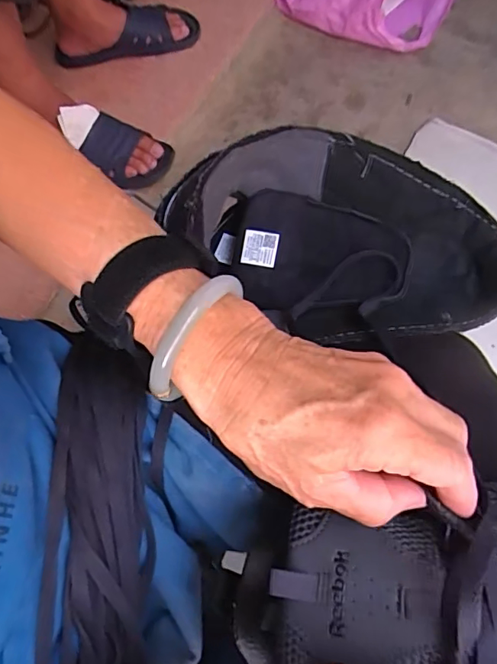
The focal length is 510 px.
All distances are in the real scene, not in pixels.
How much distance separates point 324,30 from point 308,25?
33 millimetres

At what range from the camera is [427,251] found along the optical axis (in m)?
0.379

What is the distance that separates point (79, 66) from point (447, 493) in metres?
1.025

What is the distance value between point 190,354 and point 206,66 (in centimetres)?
87.7

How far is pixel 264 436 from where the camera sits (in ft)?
0.684

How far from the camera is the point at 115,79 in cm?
96.3

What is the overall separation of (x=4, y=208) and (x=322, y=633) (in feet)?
0.793

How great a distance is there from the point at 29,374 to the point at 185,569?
5.96 inches

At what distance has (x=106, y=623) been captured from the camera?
0.260m

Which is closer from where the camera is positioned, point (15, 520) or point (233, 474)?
point (15, 520)

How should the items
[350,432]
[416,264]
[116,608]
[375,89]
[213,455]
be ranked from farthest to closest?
[375,89]
[416,264]
[213,455]
[116,608]
[350,432]

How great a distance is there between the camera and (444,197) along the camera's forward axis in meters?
0.369

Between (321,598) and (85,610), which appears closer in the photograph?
(321,598)

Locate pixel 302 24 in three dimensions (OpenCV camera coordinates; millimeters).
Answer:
(103, -586, 965)

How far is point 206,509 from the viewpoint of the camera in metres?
0.317

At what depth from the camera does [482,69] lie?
947mm

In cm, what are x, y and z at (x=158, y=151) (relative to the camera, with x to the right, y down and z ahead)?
(-15.0, -29.9, 83.8)

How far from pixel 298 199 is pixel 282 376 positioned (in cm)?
21.3

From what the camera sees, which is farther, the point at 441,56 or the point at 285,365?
the point at 441,56

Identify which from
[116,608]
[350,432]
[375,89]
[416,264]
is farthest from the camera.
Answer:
[375,89]

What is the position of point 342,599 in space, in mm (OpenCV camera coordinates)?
(41, 116, 222)

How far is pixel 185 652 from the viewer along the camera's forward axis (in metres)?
0.295

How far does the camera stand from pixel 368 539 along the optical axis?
236 mm
